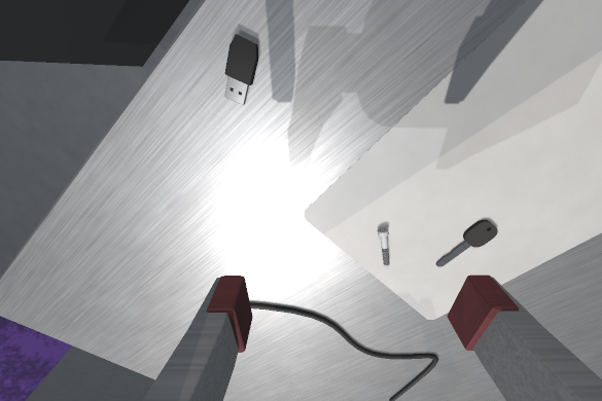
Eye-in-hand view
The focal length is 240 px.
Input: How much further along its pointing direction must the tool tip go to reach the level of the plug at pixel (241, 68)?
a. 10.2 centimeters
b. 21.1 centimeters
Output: a
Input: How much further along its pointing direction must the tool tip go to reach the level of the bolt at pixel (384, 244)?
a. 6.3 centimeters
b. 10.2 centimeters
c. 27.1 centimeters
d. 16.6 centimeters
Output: b
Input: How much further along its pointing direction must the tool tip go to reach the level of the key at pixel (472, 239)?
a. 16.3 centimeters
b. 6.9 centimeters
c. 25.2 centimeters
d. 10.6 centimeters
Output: d
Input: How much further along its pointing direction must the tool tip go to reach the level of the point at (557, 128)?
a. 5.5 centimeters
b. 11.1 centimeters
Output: b
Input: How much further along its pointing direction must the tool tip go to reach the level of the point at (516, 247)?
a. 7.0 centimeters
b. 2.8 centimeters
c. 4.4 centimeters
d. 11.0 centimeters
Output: d
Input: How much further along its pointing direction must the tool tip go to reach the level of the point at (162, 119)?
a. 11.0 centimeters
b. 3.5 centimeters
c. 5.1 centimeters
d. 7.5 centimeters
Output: a
